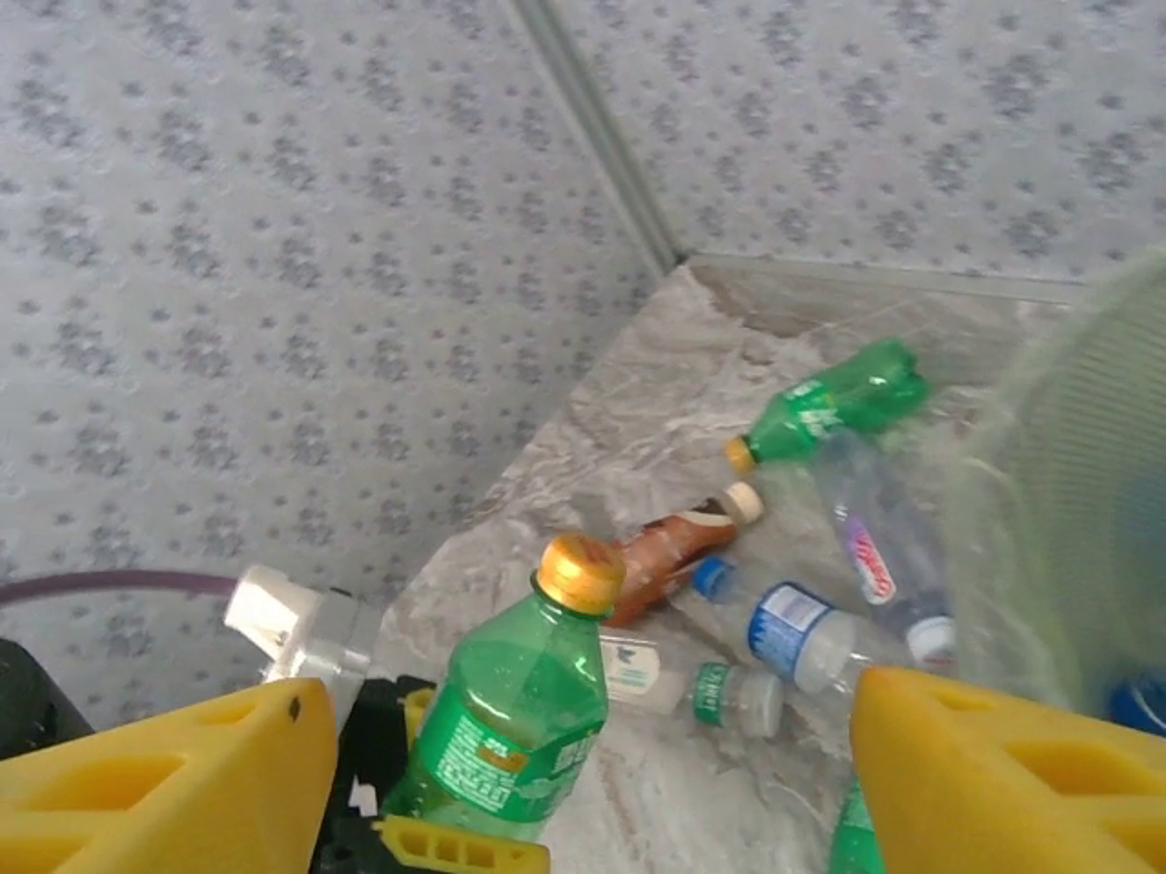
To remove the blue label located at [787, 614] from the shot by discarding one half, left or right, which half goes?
Right.

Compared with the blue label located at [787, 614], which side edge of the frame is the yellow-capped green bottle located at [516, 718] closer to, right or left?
Left.

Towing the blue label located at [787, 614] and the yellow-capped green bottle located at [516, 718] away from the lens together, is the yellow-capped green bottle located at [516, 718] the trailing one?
Yes.

